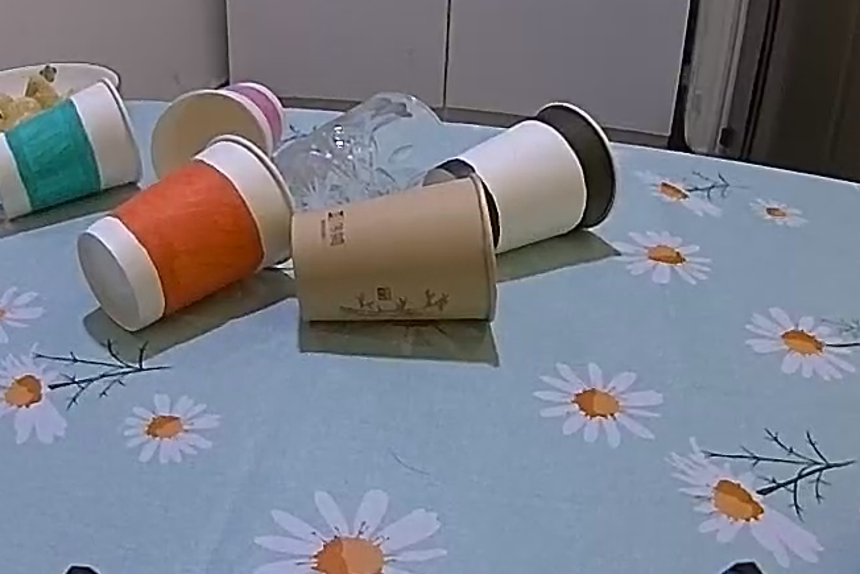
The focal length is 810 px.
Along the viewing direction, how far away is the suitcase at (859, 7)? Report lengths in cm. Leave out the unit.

98.1

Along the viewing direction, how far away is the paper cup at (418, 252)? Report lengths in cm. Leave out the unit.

35.3

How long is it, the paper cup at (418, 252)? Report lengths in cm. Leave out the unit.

8.9

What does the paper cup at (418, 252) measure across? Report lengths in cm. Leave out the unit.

5.7

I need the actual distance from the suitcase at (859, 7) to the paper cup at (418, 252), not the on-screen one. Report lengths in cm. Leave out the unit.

103.4

